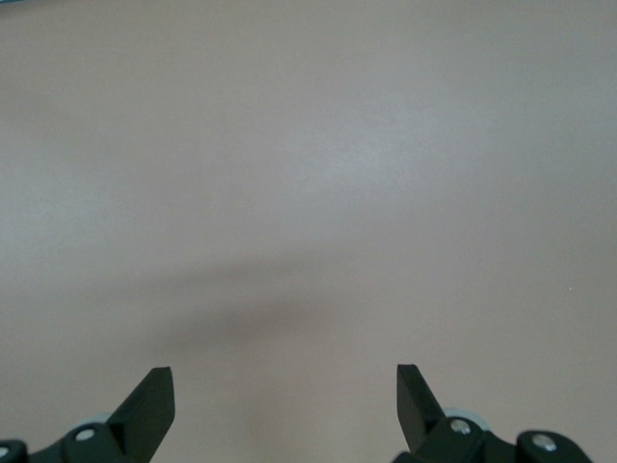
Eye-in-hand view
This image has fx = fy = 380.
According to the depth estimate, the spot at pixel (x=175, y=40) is 61 centimetres from the camera.
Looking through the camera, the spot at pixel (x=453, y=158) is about 61 centimetres away.
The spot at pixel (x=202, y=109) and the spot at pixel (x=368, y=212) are 32 centimetres apart.
